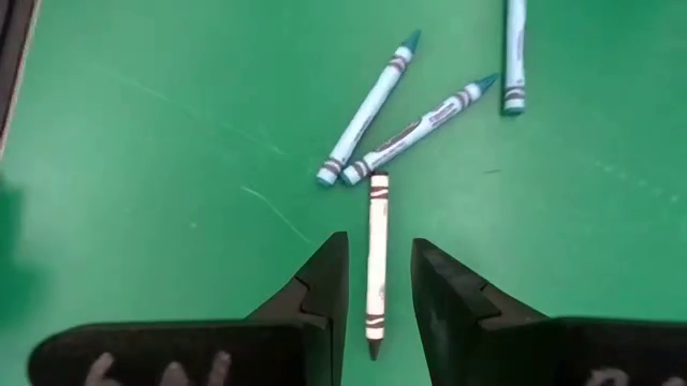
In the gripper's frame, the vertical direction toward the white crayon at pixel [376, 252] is down.
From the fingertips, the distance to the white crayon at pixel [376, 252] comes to 6.0 centimeters.
